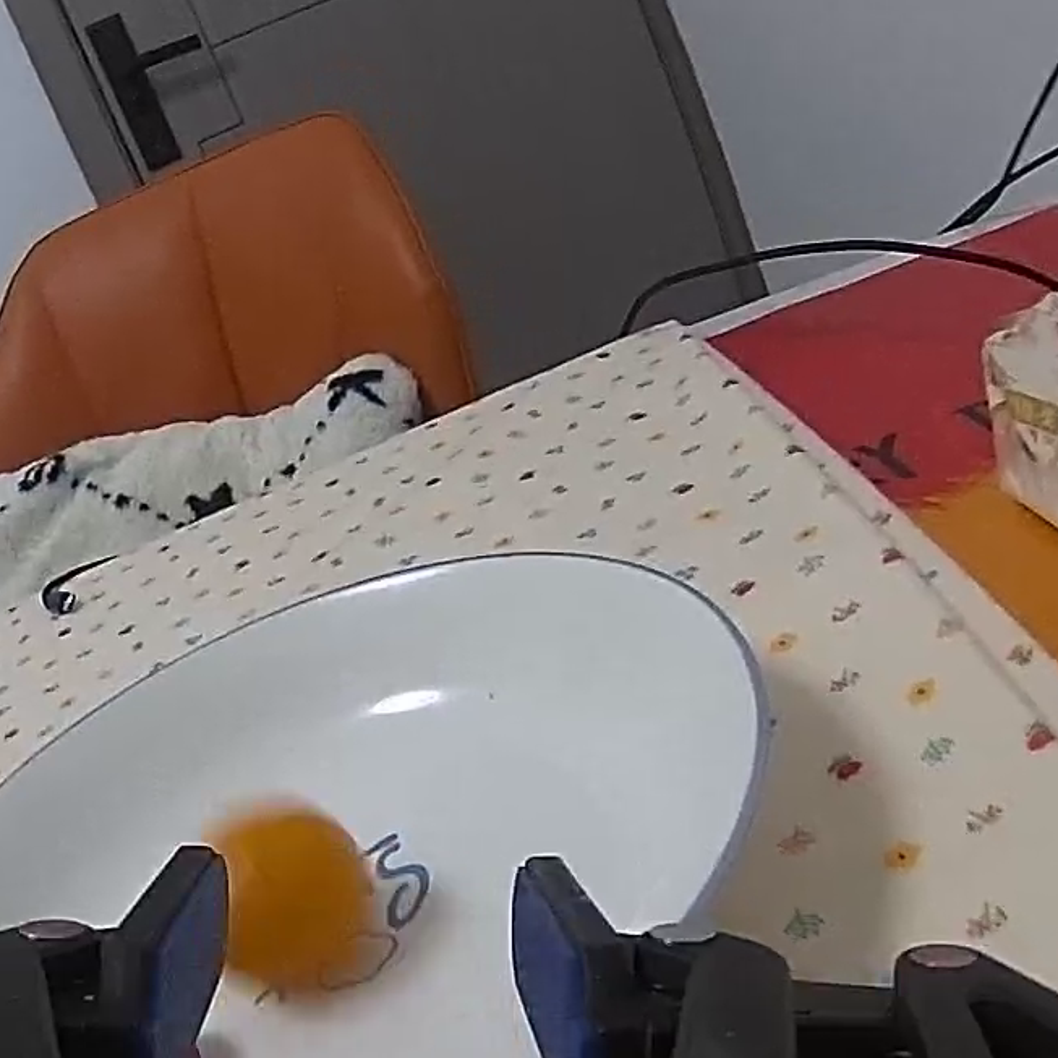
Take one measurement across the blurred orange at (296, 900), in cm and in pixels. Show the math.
Physical size: about 4.1 cm
Endpoints: (282, 804), (310, 994)
Size in the image = sqrt((310 - 282)^2 + (994 - 804)^2) = 192 px
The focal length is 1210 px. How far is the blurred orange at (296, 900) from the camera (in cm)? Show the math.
Distance from the camera = focal length * physical size / size in the image = 1210 * 4.1 / 192 = 25.8 cm
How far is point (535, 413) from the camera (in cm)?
53.1
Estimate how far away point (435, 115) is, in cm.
167.7
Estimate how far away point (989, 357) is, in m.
0.293
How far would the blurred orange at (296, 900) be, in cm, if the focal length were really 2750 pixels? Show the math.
Distance from the camera = focal length * physical size / size in the image = 2750 * 4.1 / 192 = 58.7 cm
